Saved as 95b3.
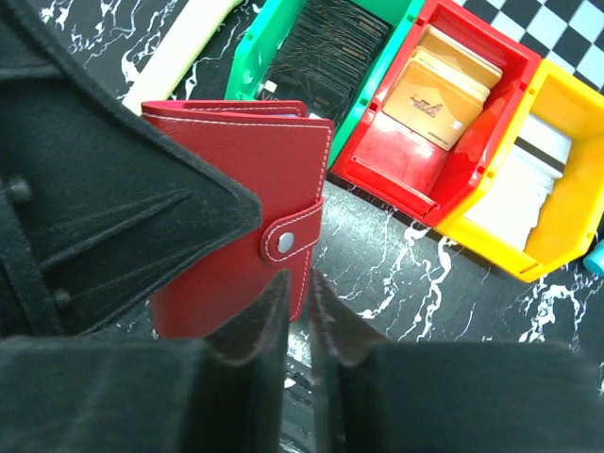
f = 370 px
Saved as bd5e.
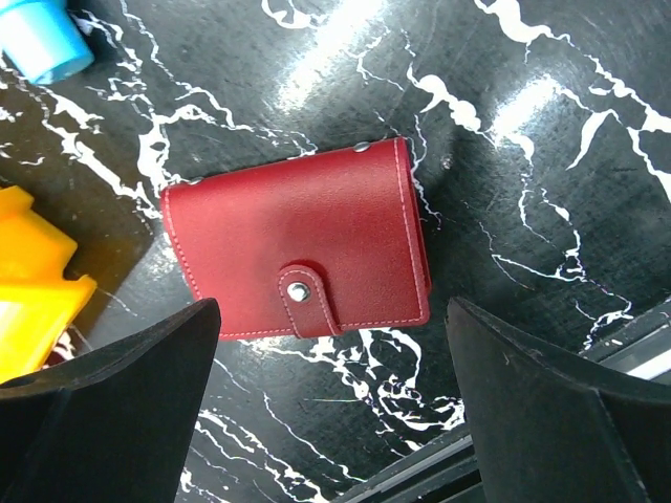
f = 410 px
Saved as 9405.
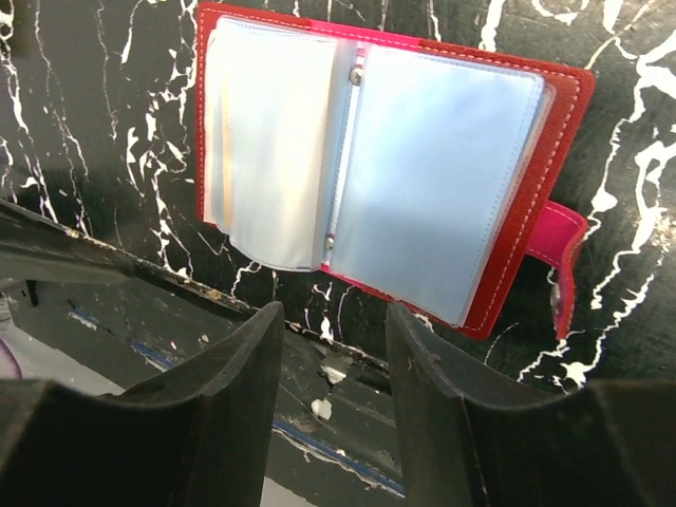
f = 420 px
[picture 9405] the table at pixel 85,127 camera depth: 0.25 m
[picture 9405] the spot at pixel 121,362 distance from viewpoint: 0.33 m
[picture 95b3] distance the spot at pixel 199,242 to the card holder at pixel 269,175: 0.04 m
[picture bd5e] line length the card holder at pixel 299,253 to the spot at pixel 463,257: 0.07 m
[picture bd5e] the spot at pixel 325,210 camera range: 0.16 m
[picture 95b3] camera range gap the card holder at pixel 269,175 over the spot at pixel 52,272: 0.05 m
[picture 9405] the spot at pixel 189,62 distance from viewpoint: 0.19 m
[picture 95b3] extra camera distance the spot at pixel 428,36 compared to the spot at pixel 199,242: 0.23 m
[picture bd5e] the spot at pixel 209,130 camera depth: 0.18 m
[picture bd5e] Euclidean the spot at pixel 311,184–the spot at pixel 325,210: 0.01 m
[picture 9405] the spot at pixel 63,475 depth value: 0.04 m
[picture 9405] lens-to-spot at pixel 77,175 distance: 0.27 m
